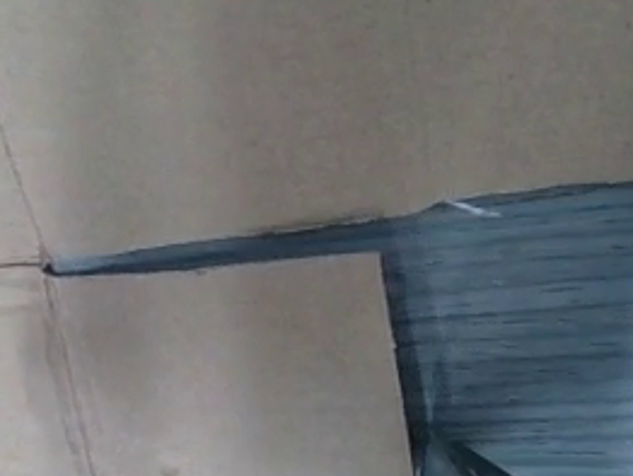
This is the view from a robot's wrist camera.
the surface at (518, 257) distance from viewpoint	137 millimetres
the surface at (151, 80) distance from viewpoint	138 millimetres
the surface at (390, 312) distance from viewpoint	144 millimetres
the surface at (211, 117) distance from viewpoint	139 millimetres
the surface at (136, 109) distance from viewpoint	141 millimetres
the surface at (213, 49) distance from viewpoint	135 millimetres
